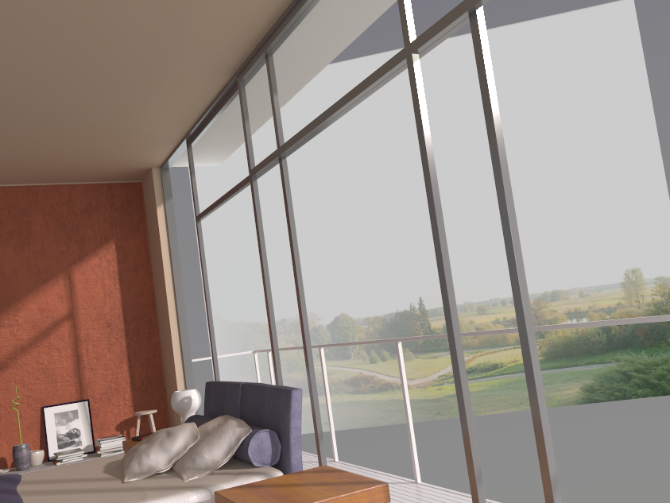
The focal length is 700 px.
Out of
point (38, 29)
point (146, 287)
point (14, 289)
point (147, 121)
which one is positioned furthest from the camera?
point (146, 287)

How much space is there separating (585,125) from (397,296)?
8.28m

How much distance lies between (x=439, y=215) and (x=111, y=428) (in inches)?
223

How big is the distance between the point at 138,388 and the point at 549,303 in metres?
17.5

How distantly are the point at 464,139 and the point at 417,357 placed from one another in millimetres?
7514

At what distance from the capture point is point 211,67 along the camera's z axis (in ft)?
16.5

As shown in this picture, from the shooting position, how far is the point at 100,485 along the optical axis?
3.71 meters

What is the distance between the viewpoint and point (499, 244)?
76.0ft

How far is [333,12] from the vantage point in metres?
4.42

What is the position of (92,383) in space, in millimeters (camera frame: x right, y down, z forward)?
(-2571, 1401, 7512)

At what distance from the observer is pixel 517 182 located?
23157 millimetres

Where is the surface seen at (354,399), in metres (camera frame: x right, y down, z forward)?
(0.65, 5.05, 23.98)

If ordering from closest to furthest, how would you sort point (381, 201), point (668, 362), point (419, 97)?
1. point (419, 97)
2. point (668, 362)
3. point (381, 201)

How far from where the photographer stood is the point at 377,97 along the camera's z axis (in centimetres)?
2452

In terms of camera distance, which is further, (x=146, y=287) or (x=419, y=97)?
(x=146, y=287)

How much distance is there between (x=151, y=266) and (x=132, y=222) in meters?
0.54

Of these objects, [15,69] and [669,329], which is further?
[669,329]

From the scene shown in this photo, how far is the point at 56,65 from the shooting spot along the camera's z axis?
4660mm

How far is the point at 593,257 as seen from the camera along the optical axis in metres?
22.4

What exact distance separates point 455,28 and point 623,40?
73.5ft

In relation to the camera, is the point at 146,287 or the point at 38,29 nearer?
the point at 38,29

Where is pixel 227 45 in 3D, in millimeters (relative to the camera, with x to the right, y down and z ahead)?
(-709, -1361, 4701)

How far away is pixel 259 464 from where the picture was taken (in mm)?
3602
